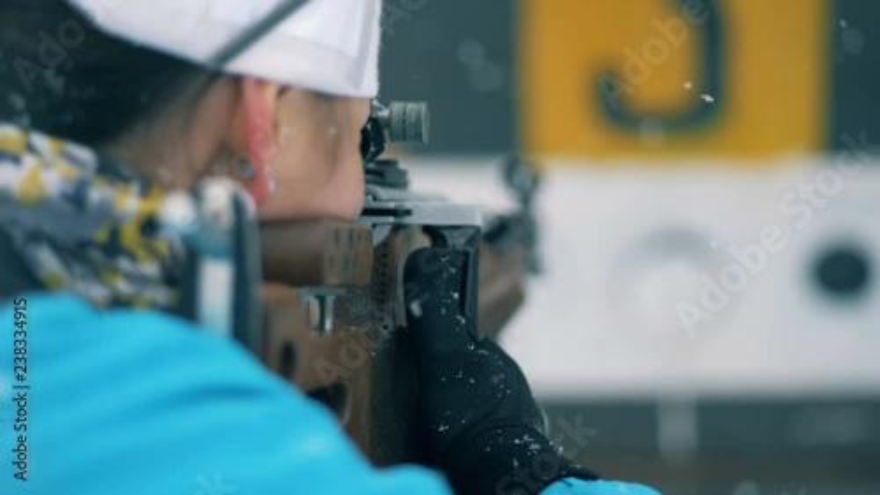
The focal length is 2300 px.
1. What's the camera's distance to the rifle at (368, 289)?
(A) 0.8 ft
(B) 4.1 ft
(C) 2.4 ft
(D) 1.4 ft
B
